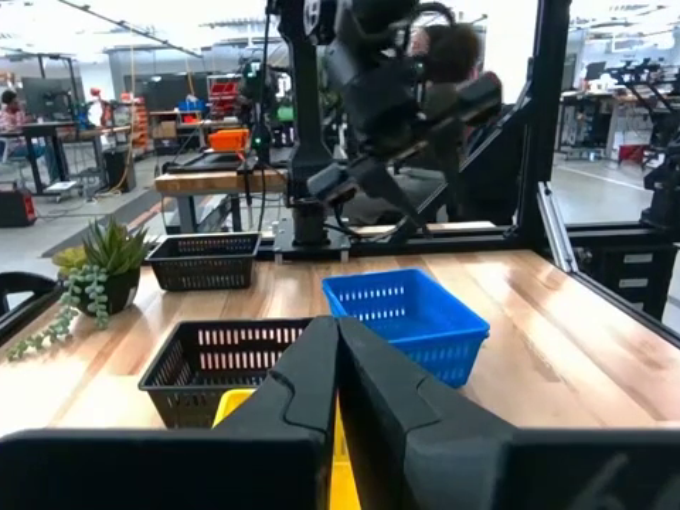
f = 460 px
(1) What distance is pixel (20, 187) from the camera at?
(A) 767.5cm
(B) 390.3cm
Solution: B
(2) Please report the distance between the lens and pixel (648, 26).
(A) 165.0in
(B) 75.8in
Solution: A
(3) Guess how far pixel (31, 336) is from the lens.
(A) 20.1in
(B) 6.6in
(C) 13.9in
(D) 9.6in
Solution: A
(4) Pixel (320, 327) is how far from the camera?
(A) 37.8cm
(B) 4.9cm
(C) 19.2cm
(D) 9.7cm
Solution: D
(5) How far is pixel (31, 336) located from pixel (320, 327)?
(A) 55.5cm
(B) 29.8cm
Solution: A
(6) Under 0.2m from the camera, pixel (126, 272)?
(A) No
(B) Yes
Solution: A
